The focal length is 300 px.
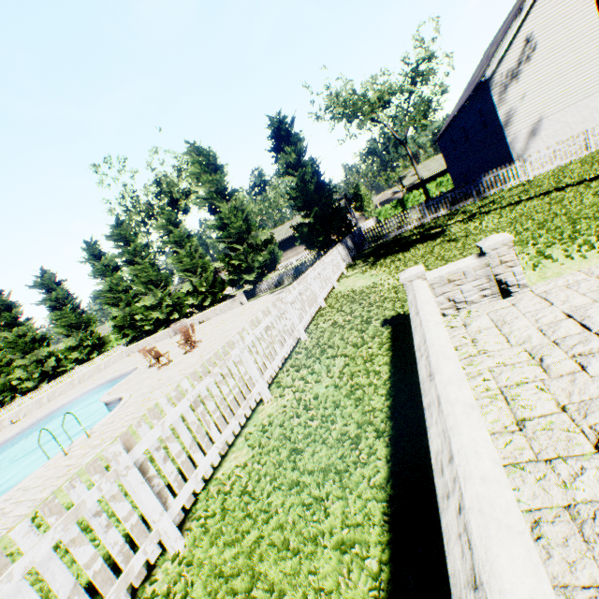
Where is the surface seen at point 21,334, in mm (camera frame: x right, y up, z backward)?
(-32771, -4131, -35250)

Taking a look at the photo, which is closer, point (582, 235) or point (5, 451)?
point (582, 235)

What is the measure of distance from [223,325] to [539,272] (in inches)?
626

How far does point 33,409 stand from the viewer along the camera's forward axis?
22.1 m

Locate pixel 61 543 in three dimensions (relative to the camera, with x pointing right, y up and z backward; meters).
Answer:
(-3.52, -3.60, -4.43)

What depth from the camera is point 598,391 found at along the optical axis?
2.64m

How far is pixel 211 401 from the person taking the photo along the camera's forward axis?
4484mm

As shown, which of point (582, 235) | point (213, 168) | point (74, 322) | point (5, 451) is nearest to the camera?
point (582, 235)

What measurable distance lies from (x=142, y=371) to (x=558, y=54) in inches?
1074

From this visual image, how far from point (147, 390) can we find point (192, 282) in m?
17.7

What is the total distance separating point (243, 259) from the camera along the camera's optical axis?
989 inches

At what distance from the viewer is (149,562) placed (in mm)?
3285

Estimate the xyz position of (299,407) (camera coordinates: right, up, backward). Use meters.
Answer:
(-0.01, -1.76, -4.87)

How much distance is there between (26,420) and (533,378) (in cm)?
2678

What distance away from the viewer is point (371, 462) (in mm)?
3082

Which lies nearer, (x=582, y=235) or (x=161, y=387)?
(x=582, y=235)

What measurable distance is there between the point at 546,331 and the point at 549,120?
19.3 metres

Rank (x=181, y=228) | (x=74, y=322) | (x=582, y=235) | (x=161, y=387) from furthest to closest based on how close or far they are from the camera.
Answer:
(x=74, y=322)
(x=181, y=228)
(x=161, y=387)
(x=582, y=235)

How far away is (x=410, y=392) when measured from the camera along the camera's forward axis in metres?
3.89

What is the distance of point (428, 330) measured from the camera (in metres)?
3.29

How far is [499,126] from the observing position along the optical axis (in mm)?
17266

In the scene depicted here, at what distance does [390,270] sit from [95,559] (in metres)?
10.1

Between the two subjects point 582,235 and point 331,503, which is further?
point 582,235
